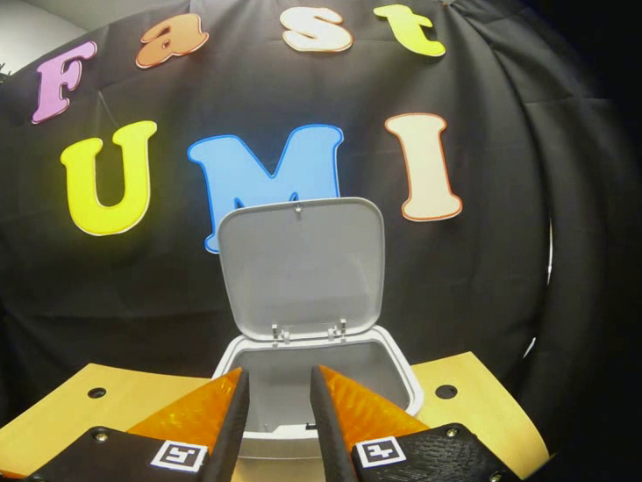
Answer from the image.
please estimate depth for the spot at pixel column 252, row 301
Tell me briefly.
I'd say 331 millimeters.
does the spot at pixel column 418, row 93 exceed 1000 millimeters in distance from the camera
True or false?
false
So how far away from us is the spot at pixel column 392, row 192 in this picture? Tell me briefly.
The camera is 619 millimeters from the spot at pixel column 392, row 192.
Not the pixel distance, the real one: how far is the spot at pixel column 383, row 325 from the spot at pixel column 139, row 93? Tell me briefly.
approx 910 millimeters
